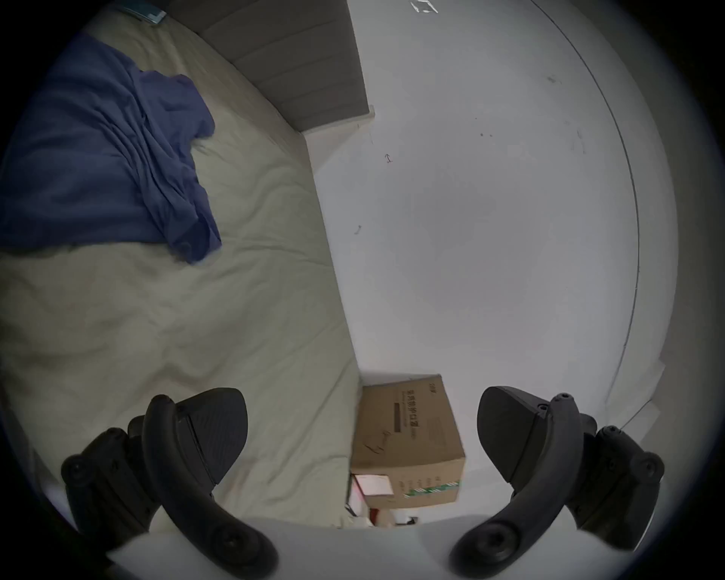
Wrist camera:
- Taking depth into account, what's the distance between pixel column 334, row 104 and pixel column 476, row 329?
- 133.9 centimeters.
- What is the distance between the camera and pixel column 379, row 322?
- 117.3 centimeters.
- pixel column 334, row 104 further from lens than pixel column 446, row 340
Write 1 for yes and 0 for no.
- 0
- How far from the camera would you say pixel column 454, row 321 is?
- 112.1 centimeters.
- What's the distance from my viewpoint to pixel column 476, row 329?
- 111.4 centimeters.
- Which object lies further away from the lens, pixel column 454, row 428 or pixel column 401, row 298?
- Pixel column 401, row 298.
